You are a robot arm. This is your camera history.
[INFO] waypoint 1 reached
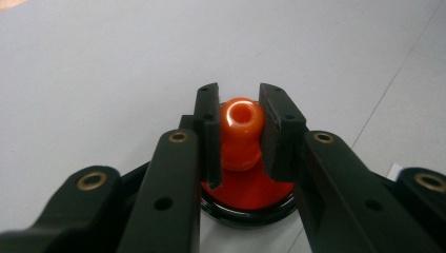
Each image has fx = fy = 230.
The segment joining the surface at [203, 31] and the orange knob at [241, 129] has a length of 12.3 cm.
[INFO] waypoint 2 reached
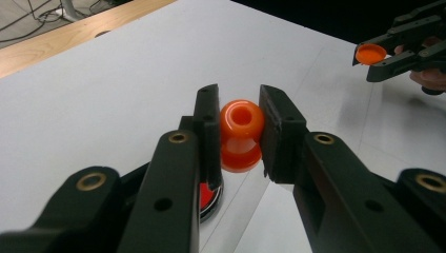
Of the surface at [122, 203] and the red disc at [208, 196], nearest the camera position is the surface at [122, 203].
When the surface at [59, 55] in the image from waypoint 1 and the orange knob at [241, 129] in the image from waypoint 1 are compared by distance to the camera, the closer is the orange knob at [241, 129] in the image from waypoint 1.
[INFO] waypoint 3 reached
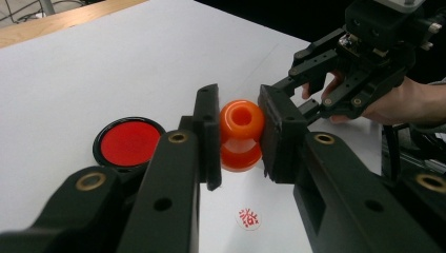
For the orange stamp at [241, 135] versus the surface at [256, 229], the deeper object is the surface at [256, 229].
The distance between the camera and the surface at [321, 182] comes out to 6.3 cm.
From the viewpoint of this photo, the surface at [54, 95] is 26.2 cm away.
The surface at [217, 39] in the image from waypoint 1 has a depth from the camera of 18.2 cm.
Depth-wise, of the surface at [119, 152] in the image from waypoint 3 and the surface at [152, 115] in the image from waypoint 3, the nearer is the surface at [119, 152] in the image from waypoint 3.
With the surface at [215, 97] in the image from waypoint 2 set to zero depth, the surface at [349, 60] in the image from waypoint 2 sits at 29.0 cm.
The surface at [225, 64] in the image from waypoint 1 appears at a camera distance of 16.6 cm.
